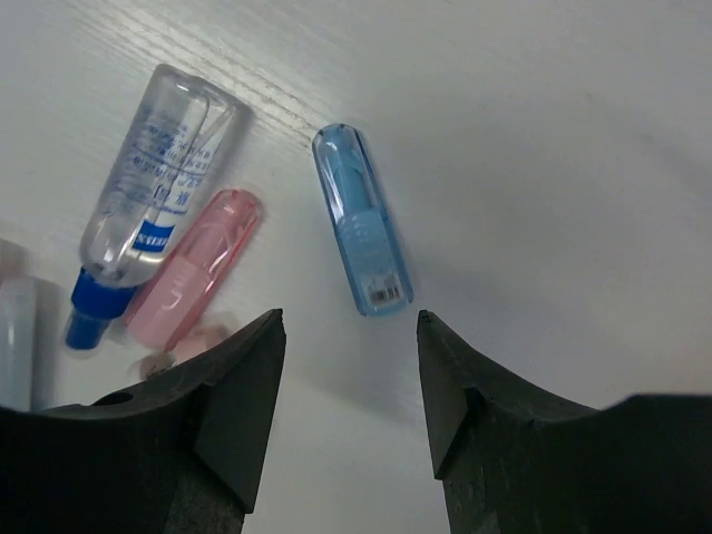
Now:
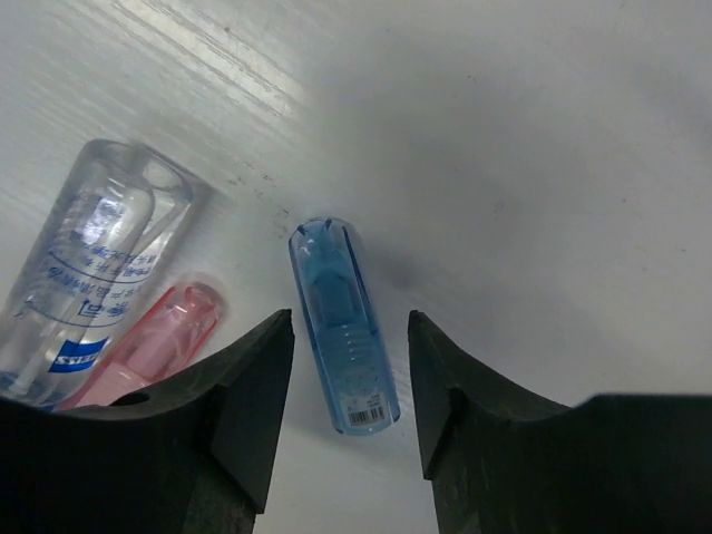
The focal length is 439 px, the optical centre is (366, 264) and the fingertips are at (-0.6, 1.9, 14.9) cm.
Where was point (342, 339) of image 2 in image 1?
[359, 225]
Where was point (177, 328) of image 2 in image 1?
[227, 223]
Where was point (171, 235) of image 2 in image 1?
[221, 137]
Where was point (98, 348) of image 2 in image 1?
[168, 233]
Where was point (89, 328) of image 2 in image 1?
[162, 211]
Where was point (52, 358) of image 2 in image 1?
[134, 236]
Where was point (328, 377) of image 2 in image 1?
[349, 258]
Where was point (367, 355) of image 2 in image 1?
[380, 238]
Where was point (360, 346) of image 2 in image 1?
[374, 231]
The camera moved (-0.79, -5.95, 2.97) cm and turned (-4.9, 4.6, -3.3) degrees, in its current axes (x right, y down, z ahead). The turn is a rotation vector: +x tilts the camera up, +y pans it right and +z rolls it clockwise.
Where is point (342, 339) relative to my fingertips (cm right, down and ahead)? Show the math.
Match in image 1: (359, 225)
Lens distortion: small
With the camera's turn undone = (359, 225) rotated by (4.9, -4.6, 3.3) degrees = (327, 185)
Shift in y = 185 - 339 = -154 px
Pixels from centre = 185 - 264 = -79 px
Depth = (focal length × move down - pixels from centre × move ahead) / shift = (439 × (-5.95) - (-79) × 2.97) / (-154) = (-2612.05 - (-234.63)) / (-154) = -2377.42 / (-154) = 15.4 cm
Right of the camera = (x - centre x) × depth / focal length = (342 - 366) × 15.4 / 439 = -0.8 cm
Down from the camera = (y - centre y) × depth / focal length = (339 - 264) × 15.4 / 439 = 2.6 cm
Offset = (right, down, depth) - fingertips = (-0.8, 2.6, 15.4) - (-0.6, 1.9, 14.9) = (-0.2, 0.7, 0.5) cm
If I closed now, would that point be between the fingertips? yes
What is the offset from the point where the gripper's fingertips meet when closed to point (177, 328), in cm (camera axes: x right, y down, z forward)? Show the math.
Match in image 1: (227, 223)
Lens distortion: small
With the camera's turn undone = (227, 223) rotated by (4.9, -4.6, 3.3) degrees = (189, 174)
Shift in y = 174 - 328 = -154 px
Pixels from centre = 174 - 264 = -90 px
Depth = (focal length × move down - pixels from centre × move ahead) / shift = (439 × (-5.95) - (-90) × 2.97) / (-154) = (-2612.05 - (-267.3)) / (-154) = -2344.75 / (-154) = 15.2 cm
Right of the camera = (x - centre x) × depth / focal length = (177 - 366) × 15.2 / 439 = -6.5 cm
Down from the camera = (y - centre y) × depth / focal length = (328 - 264) × 15.2 / 439 = 2.2 cm
Offset = (right, down, depth) - fingertips = (-6.5, 2.2, 15.2) - (-0.6, 1.9, 14.9) = (-5.9, 0.3, 0.3) cm
If I closed now, would that point be between the fingertips? no
